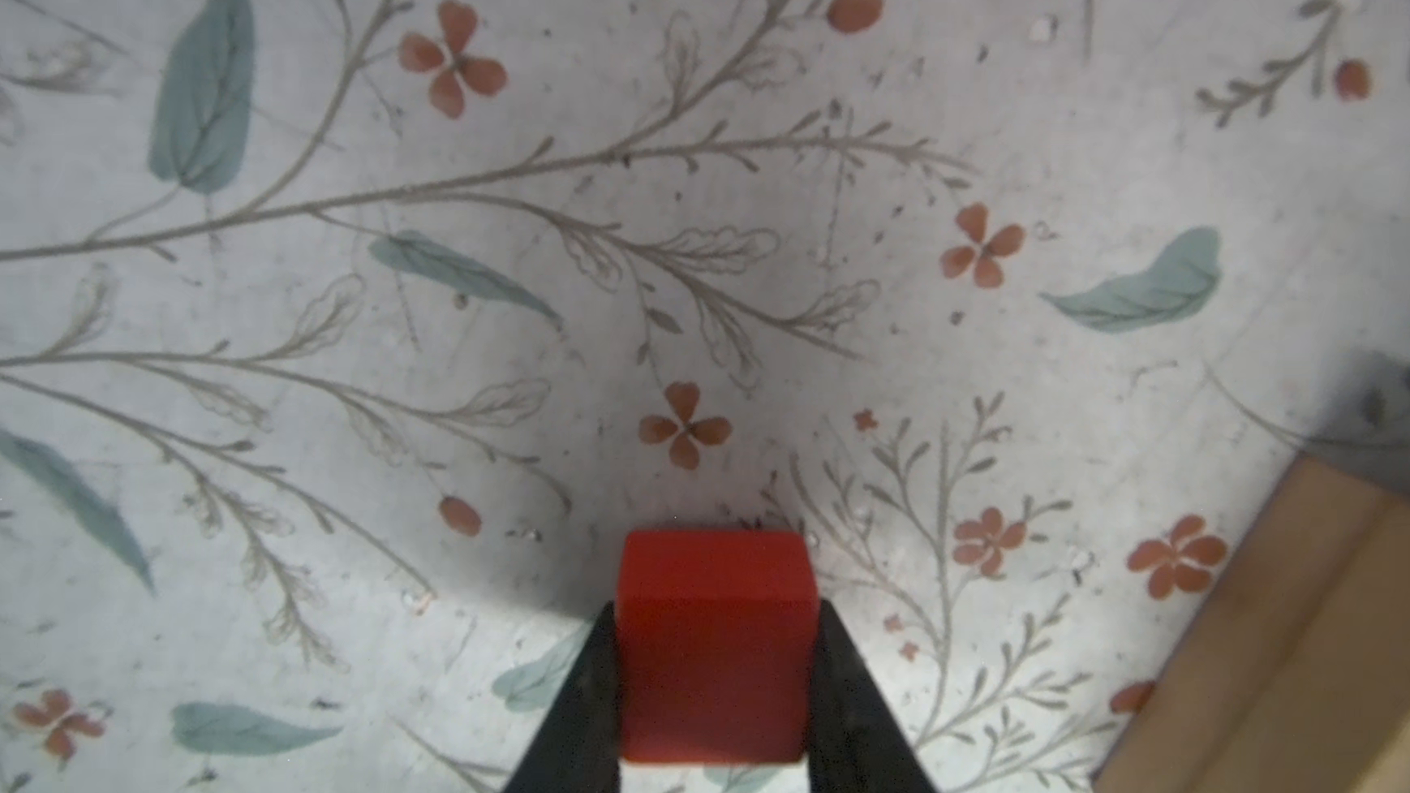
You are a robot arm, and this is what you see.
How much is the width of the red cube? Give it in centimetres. Approximately 2.9 cm
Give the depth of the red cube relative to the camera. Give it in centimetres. Approximately 8.2 cm
